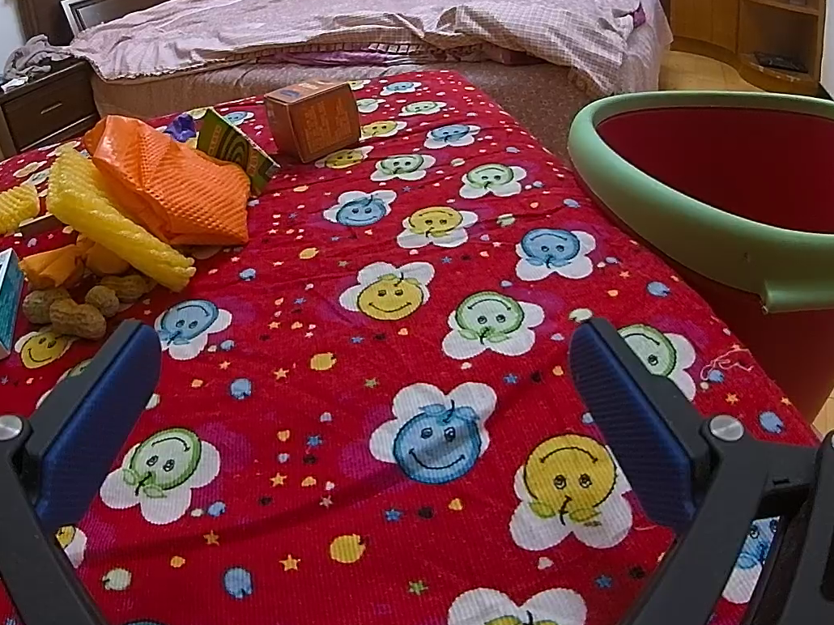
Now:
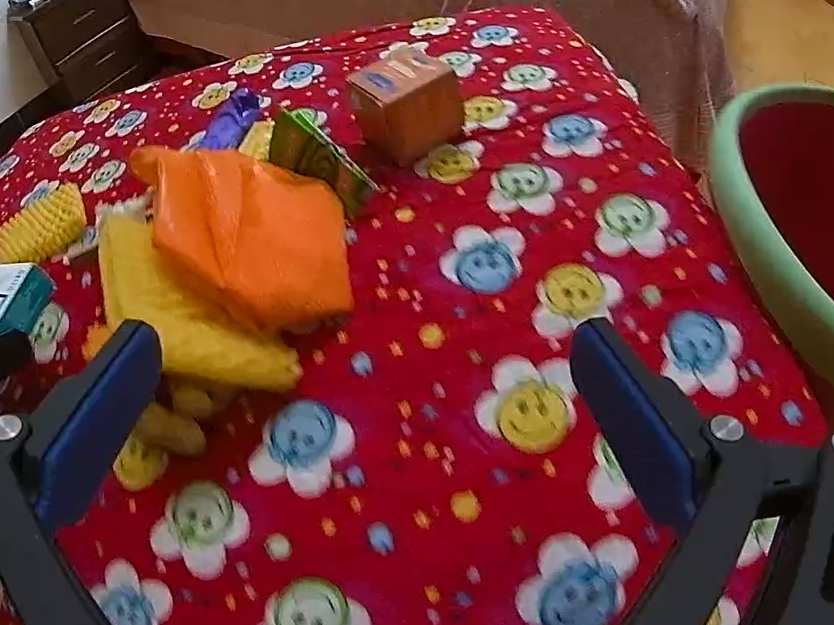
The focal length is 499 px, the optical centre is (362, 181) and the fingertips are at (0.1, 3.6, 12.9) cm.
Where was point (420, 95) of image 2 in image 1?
[319, 100]
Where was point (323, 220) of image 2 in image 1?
[231, 180]
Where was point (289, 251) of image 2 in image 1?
[199, 189]
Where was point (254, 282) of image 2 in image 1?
[167, 196]
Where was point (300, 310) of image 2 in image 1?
[202, 226]
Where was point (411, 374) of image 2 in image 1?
[288, 278]
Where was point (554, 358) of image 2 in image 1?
[413, 261]
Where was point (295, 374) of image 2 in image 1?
[190, 272]
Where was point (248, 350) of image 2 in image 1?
[154, 248]
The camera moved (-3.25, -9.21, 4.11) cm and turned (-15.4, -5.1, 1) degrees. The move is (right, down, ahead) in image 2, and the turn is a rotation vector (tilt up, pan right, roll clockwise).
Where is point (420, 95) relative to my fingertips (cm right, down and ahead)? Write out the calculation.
In image 1: (319, 100)
Lens distortion: small
Corrected for the turn = (319, 100) rotated by (15.4, 5.1, -1) degrees = (359, -47)
Shift in y = -47 - 95 = -142 px
Pixels from centre = -47 - 181 = -228 px
Depth = (focal length * move down - pixels from centre * move ahead) / shift = (499 * (-9.21) - (-228) * 4.11) / (-142) = (-4595.79 - (-937.08)) / (-142) = -3658.71 / (-142) = 25.8 cm
Right of the camera = (x - centre x) * depth / focal length = (420 - 362) * 25.8 / 499 = 3.0 cm
Down from the camera = (y - centre y) * depth / focal length = (95 - 181) * 25.8 / 499 = -4.4 cm
From the fingertips = (right, down, depth) - fingertips = (3.0, -4.4, 25.8) - (0.1, 3.6, 12.9) = (2.9, -8.0, 12.9) cm
Between the fingers? no
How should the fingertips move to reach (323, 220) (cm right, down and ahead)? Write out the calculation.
In image 1: (231, 180)
Lens distortion: small
Corrected for the turn = (231, 180) rotated by (15.4, 5.1, -1) degrees = (273, 46)
Shift in y = 46 - 220 = -174 px
Pixels from centre = 46 - 181 = -135 px
Depth = (focal length * move down - pixels from centre * move ahead) / shift = (499 * (-9.21) - (-135) * 4.11) / (-174) = (-4595.79 - (-554.85)) / (-174) = -4040.94 / (-174) = 23.2 cm
Right of the camera = (x - centre x) * depth / focal length = (323 - 362) * 23.2 / 499 = -1.8 cm
Down from the camera = (y - centre y) * depth / focal length = (220 - 181) * 23.2 / 499 = 1.8 cm
From the fingertips = (right, down, depth) - fingertips = (-1.8, 1.8, 23.2) - (0.1, 3.6, 12.9) = (-1.9, -1.8, 10.3) cm
Between the fingers? no
